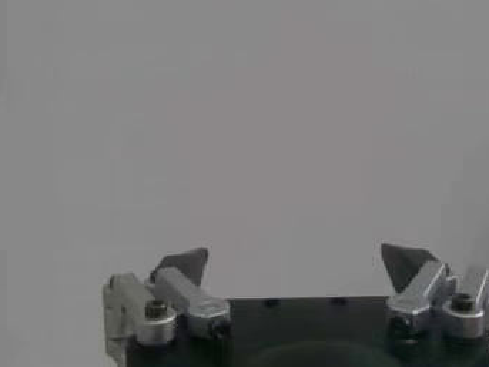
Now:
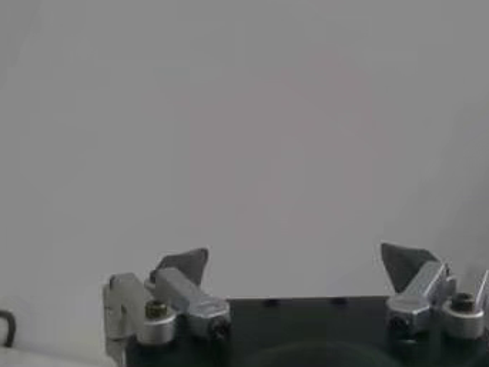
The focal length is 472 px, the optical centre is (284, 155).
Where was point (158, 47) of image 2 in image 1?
[132, 117]
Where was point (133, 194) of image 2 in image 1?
[111, 276]
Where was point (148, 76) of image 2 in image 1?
[123, 148]
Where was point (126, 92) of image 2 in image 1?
[99, 166]
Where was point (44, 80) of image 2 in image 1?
[12, 160]
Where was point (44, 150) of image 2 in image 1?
[14, 235]
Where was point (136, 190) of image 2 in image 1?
[114, 271]
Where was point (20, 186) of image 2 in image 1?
out of view
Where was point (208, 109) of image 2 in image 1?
[189, 178]
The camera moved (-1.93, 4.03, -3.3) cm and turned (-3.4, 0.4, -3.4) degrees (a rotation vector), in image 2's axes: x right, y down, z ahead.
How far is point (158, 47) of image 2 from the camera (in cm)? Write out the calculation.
Same point in image 1: (132, 117)
Lens distortion: small
Without the rotation = (132, 117) rotated by (3.4, -0.4, 3.4) degrees = (131, 79)
Disparity in y = 79 - 47 = 32 px
Pixels from centre = 79 - 155 = -76 px
Depth = (focal length * move down - pixels from centre * move ahead) / disparity = (472 * 4.03 - (-76) * (-3.3)) / 32 = (1902.16 - 250.8) / 32 = 1651.36 / 32 = 51.6 cm
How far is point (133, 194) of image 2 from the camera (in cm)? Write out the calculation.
Same point in image 1: (111, 276)
Lens distortion: small
Without the rotation = (111, 276) rotated by (3.4, -0.4, 3.4) degrees = (103, 236)
Disparity in y = 236 - 194 = 42 px
Pixels from centre = 236 - 155 = 81 px
Depth = (focal length * move down - pixels from centre * move ahead) / disparity = (472 * 4.03 - 81 * (-3.3)) / 42 = (1902.16 - (-267.3)) / 42 = 2169.46 / 42 = 51.7 cm
